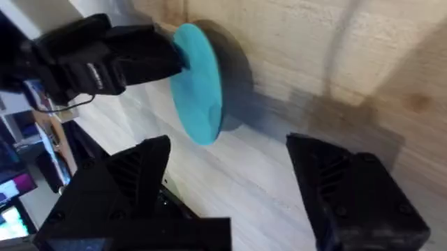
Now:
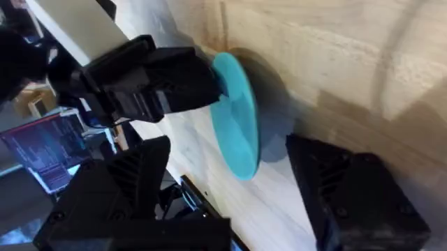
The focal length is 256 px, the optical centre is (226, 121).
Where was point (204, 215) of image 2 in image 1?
[165, 203]
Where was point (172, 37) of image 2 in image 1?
[129, 17]
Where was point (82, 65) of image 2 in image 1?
[32, 38]
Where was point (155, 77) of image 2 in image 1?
[115, 51]
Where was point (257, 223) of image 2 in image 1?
[219, 198]
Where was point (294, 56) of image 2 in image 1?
[251, 21]
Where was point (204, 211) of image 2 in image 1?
[165, 199]
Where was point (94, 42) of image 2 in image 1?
[46, 16]
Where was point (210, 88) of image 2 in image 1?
[173, 59]
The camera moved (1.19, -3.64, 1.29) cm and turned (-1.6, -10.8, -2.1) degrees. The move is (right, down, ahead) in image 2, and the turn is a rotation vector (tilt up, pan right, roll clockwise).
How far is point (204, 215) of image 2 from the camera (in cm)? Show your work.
Same point in image 1: (165, 203)
Lens distortion: small
With the camera's turn undone = (165, 203) rotated by (1.6, 10.8, 2.1) degrees = (212, 192)
Disparity in y = 192 − 215 = -23 px
Pixels from centre = 192 − 121 = 71 px
Depth = (focal length × move down − pixels from centre × move ahead) / disparity = (256 × (-3.64) − 71 × 1.29) / (-23) = (-931.84 − 91.59) / (-23) = -1023.43 / (-23) = 44.5 cm
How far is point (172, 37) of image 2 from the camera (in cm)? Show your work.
Same point in image 1: (129, 17)
Lens distortion: small
With the camera's turn undone = (129, 17) rotated by (1.6, 10.8, 2.1) degrees = (184, 11)
Disparity in y = 11 − 37 = -26 px
Pixels from centre = 11 − 121 = -110 px
Depth = (focal length × move down − pixels from centre × move ahead) / disparity = (256 × (-3.64) − (-110) × 1.29) / (-26) = (-931.84 − (-141.9)) / (-26) = -789.94 / (-26) = 30.4 cm
